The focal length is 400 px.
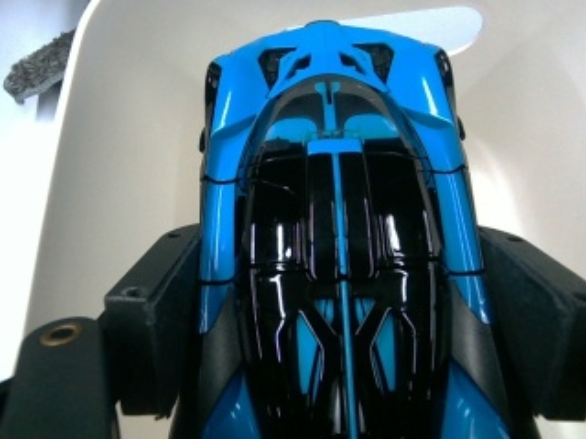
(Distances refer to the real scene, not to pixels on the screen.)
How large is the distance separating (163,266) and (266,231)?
0.068 ft

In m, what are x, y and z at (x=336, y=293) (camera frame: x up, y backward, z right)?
(-0.014, -0.076, 0.008)

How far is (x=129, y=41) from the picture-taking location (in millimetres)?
127

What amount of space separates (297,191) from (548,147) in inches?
6.51

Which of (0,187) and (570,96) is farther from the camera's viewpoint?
(0,187)

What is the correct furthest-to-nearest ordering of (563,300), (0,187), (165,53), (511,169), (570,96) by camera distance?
(0,187) > (511,169) > (570,96) > (165,53) > (563,300)

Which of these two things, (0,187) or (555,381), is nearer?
(555,381)

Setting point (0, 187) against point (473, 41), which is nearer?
point (473, 41)

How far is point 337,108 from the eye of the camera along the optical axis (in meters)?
0.088

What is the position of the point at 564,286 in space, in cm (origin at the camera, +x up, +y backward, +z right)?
(-1.2, -6.8, 4.7)

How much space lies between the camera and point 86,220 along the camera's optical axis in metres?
0.112

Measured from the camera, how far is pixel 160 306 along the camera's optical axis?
6.7 centimetres

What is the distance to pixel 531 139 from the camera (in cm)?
19.7

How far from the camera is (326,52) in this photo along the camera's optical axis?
0.093 metres

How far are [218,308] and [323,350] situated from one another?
22mm

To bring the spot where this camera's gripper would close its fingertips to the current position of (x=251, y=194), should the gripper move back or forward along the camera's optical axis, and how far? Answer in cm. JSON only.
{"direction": "back", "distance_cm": 2.8}

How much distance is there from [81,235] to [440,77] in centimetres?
10.1

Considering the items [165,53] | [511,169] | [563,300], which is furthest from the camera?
[511,169]

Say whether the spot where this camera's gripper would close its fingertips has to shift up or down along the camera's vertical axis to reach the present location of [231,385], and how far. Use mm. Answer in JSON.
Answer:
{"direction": "down", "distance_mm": 24}

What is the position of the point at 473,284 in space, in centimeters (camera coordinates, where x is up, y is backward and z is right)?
(-1.3, -8.0, 3.7)

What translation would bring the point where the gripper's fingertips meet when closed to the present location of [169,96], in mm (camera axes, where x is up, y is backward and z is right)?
(53, -39, -57)

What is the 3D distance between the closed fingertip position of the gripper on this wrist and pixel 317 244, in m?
0.035

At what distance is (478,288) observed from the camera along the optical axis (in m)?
0.080

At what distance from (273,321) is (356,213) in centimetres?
2.7

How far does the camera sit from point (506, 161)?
8.64 inches

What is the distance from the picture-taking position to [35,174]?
0.278 meters

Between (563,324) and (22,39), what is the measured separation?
15.71 inches
